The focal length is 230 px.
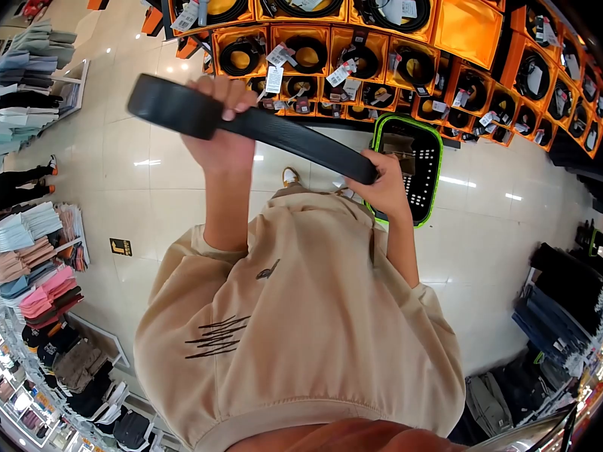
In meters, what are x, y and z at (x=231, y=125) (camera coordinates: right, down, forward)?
(-0.074, -0.110, 0.227)

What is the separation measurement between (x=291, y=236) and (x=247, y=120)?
0.19m

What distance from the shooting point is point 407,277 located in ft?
1.26

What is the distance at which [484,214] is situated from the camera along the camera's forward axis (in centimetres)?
139.7

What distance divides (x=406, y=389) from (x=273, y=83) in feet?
2.22

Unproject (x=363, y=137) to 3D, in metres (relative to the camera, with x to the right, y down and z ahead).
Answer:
(0.382, -0.544, 1.322)

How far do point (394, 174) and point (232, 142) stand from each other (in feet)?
0.74

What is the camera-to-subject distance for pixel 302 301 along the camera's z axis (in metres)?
0.25

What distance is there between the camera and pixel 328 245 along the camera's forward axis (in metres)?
0.40

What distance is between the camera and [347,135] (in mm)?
1345

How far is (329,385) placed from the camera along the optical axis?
0.571 feet

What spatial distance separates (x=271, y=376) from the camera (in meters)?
0.17

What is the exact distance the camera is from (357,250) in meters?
0.40

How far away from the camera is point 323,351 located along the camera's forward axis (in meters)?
0.20

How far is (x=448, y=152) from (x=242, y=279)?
168.6cm

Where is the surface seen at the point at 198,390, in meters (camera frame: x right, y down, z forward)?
(-0.089, 0.148, 0.154)

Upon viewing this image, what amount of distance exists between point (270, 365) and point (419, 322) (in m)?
0.25

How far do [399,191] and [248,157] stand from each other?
8.73 inches
